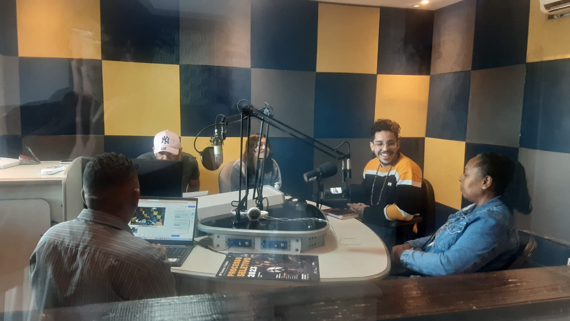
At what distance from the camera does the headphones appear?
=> 2.05 m
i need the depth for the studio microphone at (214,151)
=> 1.97 m
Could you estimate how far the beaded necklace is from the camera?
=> 2.19 m
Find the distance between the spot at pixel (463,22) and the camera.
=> 1.96 m
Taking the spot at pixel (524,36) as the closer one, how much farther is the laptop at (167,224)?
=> 0.39 m
